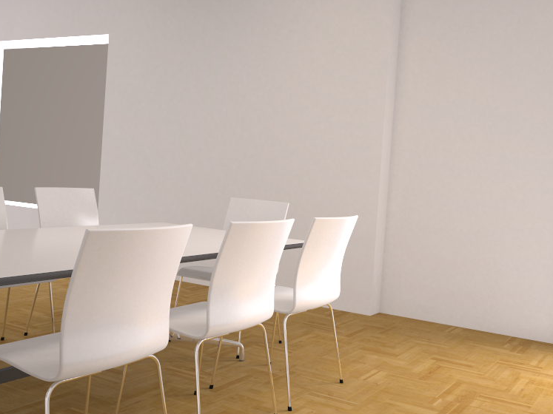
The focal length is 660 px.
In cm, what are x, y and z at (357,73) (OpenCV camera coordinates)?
(67, -111, 541)

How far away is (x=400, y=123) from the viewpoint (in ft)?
17.7

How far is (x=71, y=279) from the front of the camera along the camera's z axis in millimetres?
2003

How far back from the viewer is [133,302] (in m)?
2.22

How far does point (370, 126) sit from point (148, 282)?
345 cm

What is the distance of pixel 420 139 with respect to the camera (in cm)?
531

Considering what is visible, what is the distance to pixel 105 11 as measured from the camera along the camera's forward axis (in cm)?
700

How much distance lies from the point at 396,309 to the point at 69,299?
3837 millimetres

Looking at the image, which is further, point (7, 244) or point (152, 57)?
point (152, 57)

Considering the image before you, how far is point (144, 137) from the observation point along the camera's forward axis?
671 cm

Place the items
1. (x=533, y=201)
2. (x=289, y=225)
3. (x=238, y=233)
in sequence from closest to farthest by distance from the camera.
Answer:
(x=238, y=233), (x=289, y=225), (x=533, y=201)

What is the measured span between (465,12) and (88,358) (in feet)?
13.7

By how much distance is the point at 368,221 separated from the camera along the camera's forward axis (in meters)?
5.38

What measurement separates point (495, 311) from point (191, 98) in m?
3.41

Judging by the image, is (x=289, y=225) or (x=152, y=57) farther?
(x=152, y=57)

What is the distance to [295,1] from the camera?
5.73 m

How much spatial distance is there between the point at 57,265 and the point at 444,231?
344 centimetres

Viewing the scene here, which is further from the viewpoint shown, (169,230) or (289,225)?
(289,225)

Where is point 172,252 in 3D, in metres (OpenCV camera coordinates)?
(-0.36, 0.16, 2.30)

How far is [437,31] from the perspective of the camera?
5.22 metres

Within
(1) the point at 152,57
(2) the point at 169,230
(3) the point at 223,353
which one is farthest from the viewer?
(1) the point at 152,57

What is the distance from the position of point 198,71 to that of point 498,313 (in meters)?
3.51

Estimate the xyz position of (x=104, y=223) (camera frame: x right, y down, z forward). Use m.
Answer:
(-1.81, 0.17, 7.03)
